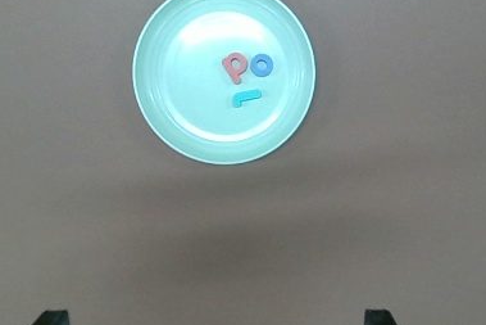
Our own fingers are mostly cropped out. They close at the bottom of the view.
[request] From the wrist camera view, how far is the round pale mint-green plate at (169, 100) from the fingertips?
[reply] That's about 413 millimetres.
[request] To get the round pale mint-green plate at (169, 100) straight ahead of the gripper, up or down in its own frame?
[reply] It's up in the gripper's frame.
